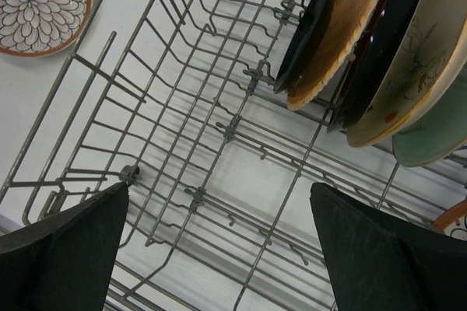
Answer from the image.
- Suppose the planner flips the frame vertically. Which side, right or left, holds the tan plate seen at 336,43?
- right
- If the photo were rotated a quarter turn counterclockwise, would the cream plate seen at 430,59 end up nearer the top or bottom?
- top
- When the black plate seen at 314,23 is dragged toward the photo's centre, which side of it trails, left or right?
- right
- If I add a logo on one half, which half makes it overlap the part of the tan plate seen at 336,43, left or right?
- right
